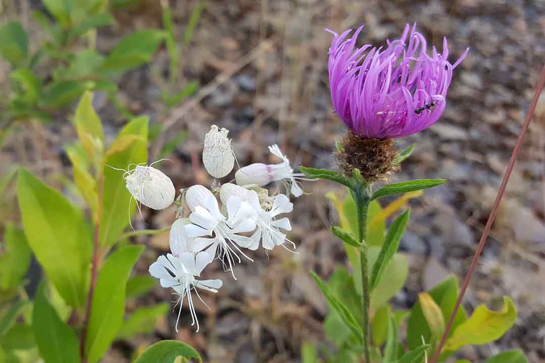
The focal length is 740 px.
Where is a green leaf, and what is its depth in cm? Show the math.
Pixel: (56, 237)
Endpoints: (23, 169), (83, 303)
Apparent size = √((83 − 23)² + (303 − 169)²) = 147 px
True size ≈ 4.8 cm
Depth = focal length × true size / apparent size = 740 × 4.8 / 147 = 24.2 cm
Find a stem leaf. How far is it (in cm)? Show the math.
Pixel: (389, 247)
Endpoints: (371, 289), (407, 209)
Apparent size = √((407 − 371)² + (289 − 209)²) = 88 px
True size ≈ 2.6 cm
Depth = focal length × true size / apparent size = 740 × 2.6 / 88 = 21.9 cm
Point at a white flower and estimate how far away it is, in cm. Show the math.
Pixel: (220, 225)
Endpoints: (188, 189), (251, 259)
Apparent size = √((251 − 188)² + (259 − 189)²) = 94 px
True size ≈ 2.5 cm
Depth = focal length × true size / apparent size = 740 × 2.5 / 94 = 19.7 cm
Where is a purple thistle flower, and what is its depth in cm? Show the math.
Pixel: (388, 84)
Endpoints: (329, 83), (448, 85)
Apparent size = √((448 − 329)² + (85 − 83)²) = 119 px
True size ≈ 3.2 cm
Depth = focal length × true size / apparent size = 740 × 3.2 / 119 = 19.9 cm
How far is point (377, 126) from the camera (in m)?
0.200
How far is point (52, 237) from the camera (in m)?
0.243
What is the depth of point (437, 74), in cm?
19.8
